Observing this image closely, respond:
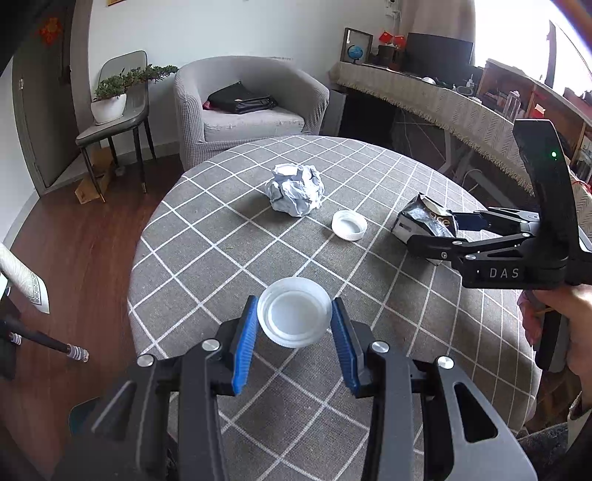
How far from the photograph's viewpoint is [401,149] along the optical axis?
4.785ft

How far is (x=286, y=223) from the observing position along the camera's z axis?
197 mm

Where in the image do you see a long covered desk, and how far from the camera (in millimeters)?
(463,107), 579 millimeters

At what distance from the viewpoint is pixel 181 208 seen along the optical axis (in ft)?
0.640

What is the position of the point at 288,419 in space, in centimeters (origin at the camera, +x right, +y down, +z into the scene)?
(-0.3, 9.1, 9.4)

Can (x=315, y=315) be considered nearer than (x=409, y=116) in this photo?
Yes

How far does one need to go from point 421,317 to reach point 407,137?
164.9cm

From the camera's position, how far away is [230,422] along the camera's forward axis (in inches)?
3.48

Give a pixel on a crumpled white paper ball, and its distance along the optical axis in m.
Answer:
(295, 189), 0.180 m

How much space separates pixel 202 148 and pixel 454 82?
143.6 cm

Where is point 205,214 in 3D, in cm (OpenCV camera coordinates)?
(-8.0, -2.8, 19.4)

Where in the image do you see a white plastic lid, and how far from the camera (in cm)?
[295, 313], 12.5 cm

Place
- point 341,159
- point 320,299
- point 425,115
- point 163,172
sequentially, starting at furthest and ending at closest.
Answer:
1. point 163,172
2. point 425,115
3. point 341,159
4. point 320,299

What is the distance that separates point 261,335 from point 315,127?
110.3cm

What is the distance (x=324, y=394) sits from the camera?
0.347 ft

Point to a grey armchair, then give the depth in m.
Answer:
(253, 125), 0.883 m

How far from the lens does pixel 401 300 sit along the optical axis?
0.505 ft

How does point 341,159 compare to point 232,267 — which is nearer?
point 232,267

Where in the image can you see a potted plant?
[111,100]

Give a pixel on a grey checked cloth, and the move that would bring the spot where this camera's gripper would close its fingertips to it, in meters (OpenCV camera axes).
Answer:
(222, 237), offset (-0.057, -0.041, 0.047)

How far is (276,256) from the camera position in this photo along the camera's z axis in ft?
0.560

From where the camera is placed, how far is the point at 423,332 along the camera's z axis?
0.136 m

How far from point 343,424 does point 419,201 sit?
0.643 feet
